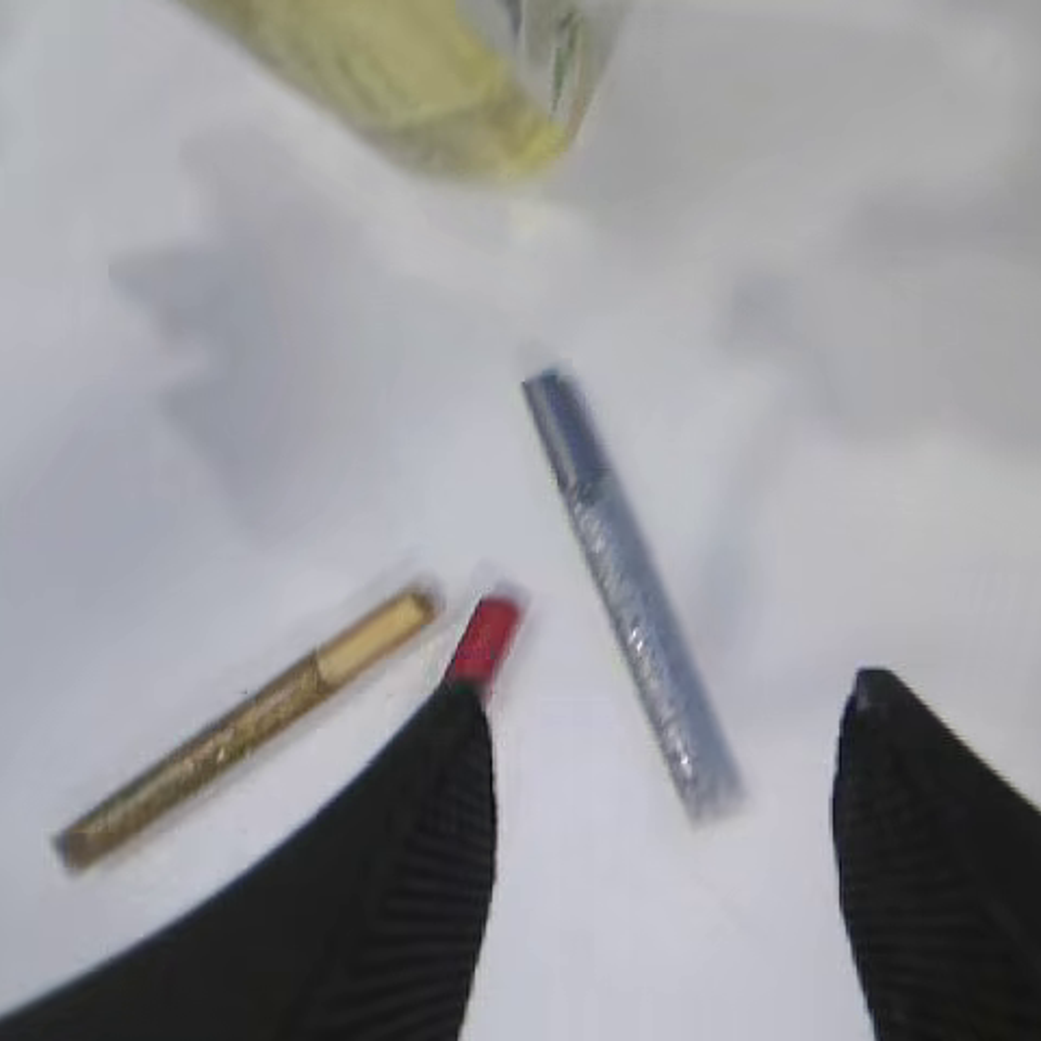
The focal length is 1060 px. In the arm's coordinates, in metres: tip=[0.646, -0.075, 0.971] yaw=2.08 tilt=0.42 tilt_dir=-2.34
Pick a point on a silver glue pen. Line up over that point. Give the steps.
Silver glue pen: at (625, 588)
Where the gripper would land: (725, 556)
Offset right in the image ≈ -0.026 m
Offset up in the image ≈ -0.008 m
Image right, in the arm's axes = (cos(yaw), sin(yaw)) = (cos(2.08), sin(2.08)) = (-0.487, 0.873)
Image up, in the arm's axes = (-sin(yaw), cos(yaw)) = (-0.873, -0.487)
Move = offset right × image right + offset up × image up = -0.026 × (-0.487, 0.873) + (-0.008) × (-0.873, -0.487) = (0.020, -0.019) m
Target = tip + move = (0.646, -0.075) + (0.020, -0.019) = (0.666, -0.094) m
Distance to move = √(0.020² + (-0.019)²) = 0.028 m
Lined up to begin with (within 0.02 m)? 0.028 ≥ 0.02, so no
